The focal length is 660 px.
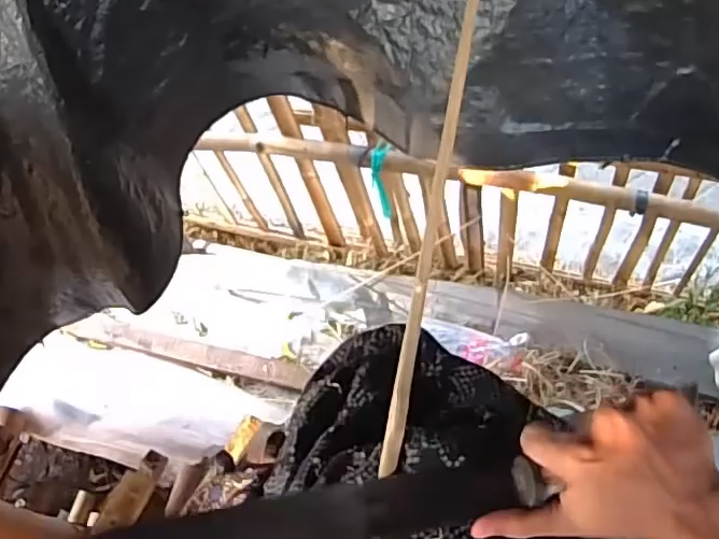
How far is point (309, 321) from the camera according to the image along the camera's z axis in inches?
57.86

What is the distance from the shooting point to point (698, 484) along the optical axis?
312 mm

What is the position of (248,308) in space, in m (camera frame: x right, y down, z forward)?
(-0.259, 0.091, 1.527)

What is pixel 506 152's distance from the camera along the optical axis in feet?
2.81

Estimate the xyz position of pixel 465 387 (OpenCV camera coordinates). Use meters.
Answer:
(0.077, 0.086, 0.469)

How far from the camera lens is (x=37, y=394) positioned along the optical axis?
4.532 ft

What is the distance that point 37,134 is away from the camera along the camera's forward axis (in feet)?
2.77

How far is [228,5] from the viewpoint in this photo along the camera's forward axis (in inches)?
35.57

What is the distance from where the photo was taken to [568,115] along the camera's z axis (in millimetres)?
818

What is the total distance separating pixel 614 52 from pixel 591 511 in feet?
2.06

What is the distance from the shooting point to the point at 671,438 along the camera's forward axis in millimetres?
325

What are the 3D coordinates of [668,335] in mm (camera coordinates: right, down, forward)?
(623, 139, 1229)

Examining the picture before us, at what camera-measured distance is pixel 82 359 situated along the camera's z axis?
151.8 centimetres
